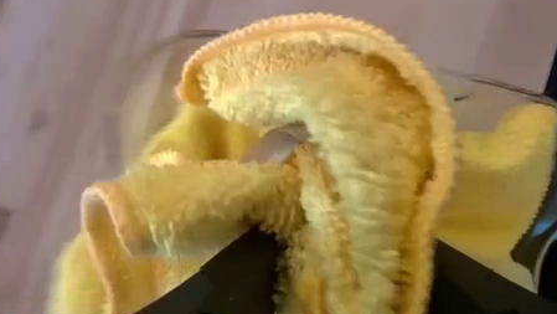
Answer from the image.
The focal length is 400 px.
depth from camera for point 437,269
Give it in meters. 0.075 m
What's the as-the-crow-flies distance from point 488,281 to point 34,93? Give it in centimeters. 23.5 cm
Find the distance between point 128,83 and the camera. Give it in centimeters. 22.8 cm
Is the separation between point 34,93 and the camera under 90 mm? No
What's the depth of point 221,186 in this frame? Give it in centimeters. 9.4 cm
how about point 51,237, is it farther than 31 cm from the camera No
